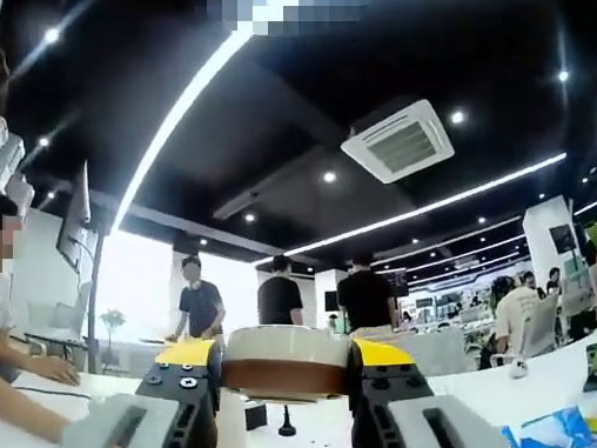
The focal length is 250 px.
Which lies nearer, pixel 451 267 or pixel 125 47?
pixel 125 47

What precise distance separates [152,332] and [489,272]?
24.471 ft

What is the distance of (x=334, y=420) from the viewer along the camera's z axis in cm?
44.4

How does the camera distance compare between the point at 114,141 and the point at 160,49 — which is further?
the point at 114,141

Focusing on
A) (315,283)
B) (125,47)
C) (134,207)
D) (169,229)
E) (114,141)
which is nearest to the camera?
(125,47)

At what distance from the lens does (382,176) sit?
2.710 m

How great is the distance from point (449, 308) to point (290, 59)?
5820 millimetres

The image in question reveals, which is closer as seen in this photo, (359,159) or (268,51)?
(268,51)

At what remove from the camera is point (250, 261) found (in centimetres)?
566.7

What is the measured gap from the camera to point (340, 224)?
445.0cm

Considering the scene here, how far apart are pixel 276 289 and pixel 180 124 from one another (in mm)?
1951

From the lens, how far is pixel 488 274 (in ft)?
15.407

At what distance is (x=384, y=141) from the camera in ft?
7.148

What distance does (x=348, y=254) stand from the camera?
5644 mm

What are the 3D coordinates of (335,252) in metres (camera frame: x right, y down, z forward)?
(0.838, 0.630, 5.536)

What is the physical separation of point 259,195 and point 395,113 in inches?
89.55

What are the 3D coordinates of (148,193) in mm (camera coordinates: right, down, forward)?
(-2297, -489, 3310)

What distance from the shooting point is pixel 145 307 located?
3.656m

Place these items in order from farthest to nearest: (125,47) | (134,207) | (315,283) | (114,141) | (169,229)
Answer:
1. (315,283)
2. (169,229)
3. (134,207)
4. (114,141)
5. (125,47)

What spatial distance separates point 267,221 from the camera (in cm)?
428.8

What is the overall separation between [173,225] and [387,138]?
3.711 metres

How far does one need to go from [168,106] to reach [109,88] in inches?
26.99

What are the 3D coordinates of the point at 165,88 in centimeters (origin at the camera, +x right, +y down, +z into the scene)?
(-120.5, -126.8, 180.3)
